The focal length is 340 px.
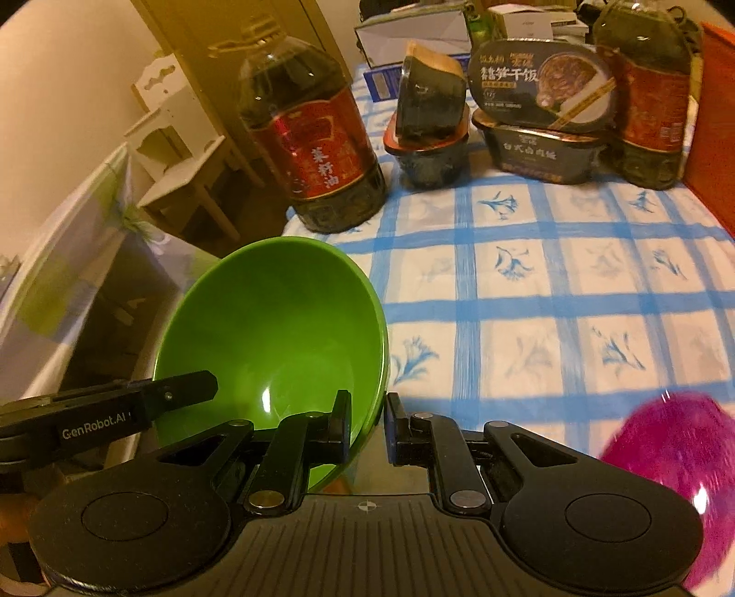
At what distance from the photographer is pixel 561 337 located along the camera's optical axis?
1.037 feet

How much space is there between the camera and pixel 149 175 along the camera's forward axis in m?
1.323

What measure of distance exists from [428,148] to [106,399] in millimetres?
460

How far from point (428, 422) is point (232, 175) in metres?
2.248

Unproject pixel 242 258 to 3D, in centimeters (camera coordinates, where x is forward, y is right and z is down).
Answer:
(17.8, -6.9, -3.2)

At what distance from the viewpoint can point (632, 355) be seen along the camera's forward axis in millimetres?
275

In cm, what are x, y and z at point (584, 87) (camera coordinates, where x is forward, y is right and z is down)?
(30.1, 27.9, -29.5)

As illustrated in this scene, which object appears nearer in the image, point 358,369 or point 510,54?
point 358,369

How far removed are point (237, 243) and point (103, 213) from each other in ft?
3.004

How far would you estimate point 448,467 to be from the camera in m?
0.068

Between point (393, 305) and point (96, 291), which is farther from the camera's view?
point (96, 291)

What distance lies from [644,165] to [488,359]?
0.395 metres

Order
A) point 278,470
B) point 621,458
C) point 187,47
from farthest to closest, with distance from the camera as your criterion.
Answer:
point 187,47 → point 621,458 → point 278,470

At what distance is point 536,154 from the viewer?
404 mm

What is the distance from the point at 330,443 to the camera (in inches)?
3.51

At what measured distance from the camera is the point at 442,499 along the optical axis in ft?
0.190

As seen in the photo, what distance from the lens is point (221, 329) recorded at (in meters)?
0.192
